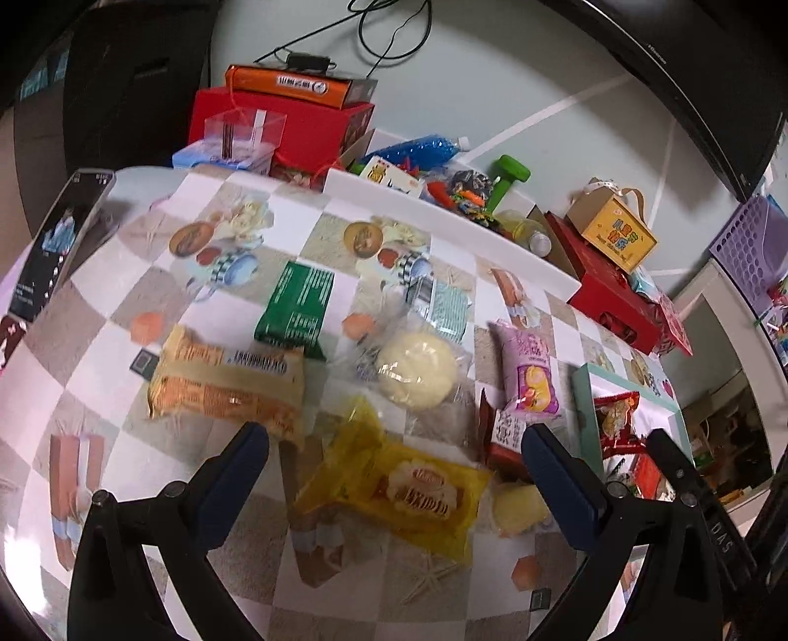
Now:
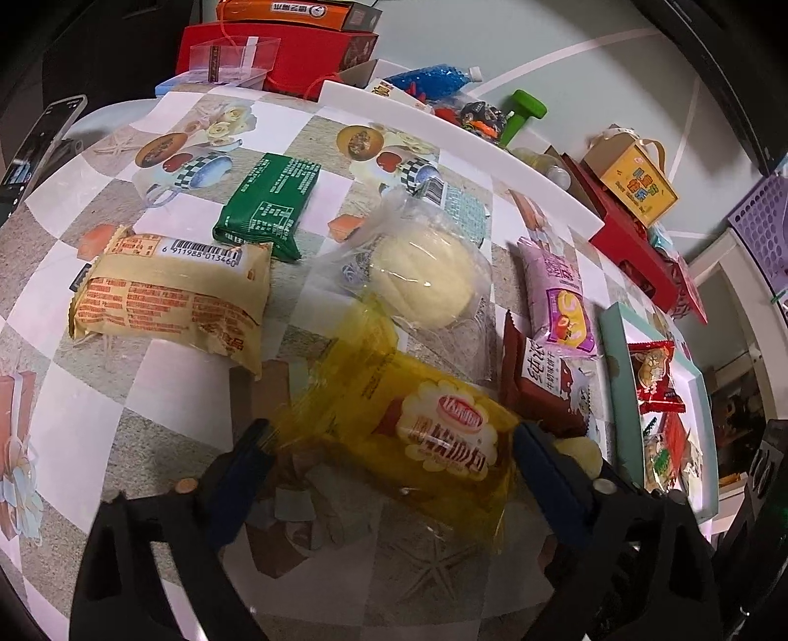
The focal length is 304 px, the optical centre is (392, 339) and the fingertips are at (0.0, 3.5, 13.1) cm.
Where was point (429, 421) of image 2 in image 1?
[407, 486]
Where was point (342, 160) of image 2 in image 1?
[349, 259]
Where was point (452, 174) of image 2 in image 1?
[441, 263]
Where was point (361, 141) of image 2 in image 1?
[364, 238]
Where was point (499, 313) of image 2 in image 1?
[477, 390]
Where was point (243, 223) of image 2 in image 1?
[280, 332]
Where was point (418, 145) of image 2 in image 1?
[412, 237]
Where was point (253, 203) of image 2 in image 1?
[286, 314]
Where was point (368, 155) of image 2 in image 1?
[370, 252]
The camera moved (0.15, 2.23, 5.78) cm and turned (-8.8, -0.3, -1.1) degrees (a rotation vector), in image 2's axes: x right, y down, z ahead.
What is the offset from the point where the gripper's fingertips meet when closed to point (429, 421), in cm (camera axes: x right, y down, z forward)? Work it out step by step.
In image 1: (407, 486)
Lens distortion: too large to triangulate
Depth ≈ 10.3 cm
Right of the camera = (x - centre x) × depth / focal length = (429 - 392) × 10.3 / 304 = 1.3 cm
Down from the camera = (y - centre y) × depth / focal length = (421 - 339) × 10.3 / 304 = 2.8 cm
Offset = (right, down, depth) - fingertips = (1.3, 2.8, 10.3) - (0.0, 3.5, 13.1) = (1.3, -0.7, -2.8) cm
Would the fingertips close on that exact spot? maybe
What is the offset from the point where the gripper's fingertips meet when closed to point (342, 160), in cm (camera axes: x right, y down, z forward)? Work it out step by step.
In image 1: (349, 259)
Lens distortion: too large to triangulate
Depth ≈ 20.6 cm
Right of the camera ≈ -3.9 cm
Down from the camera ≈ -14.0 cm
Offset = (right, down, depth) - fingertips = (-3.9, -14.0, 20.6) - (0.0, 3.5, 13.1) = (-3.9, -17.5, 7.5) cm
Would the fingertips close on that exact spot? no
